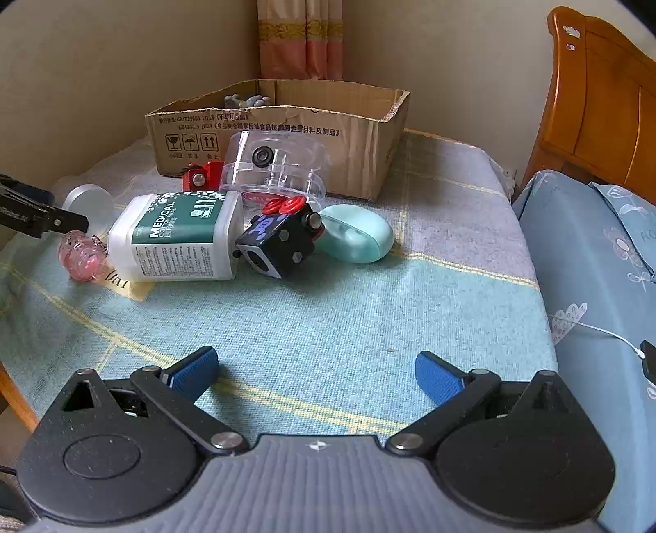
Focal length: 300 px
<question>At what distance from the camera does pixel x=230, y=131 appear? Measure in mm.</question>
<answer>244 millimetres</answer>
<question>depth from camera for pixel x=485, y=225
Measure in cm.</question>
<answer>24.8 centimetres</answer>
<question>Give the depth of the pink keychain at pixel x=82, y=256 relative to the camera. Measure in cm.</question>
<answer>17.6 centimetres</answer>
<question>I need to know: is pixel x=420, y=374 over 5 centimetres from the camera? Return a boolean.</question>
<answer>true</answer>
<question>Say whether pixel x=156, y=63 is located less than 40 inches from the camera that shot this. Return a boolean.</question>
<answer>true</answer>
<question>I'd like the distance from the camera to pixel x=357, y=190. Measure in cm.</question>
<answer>24.9 centimetres</answer>
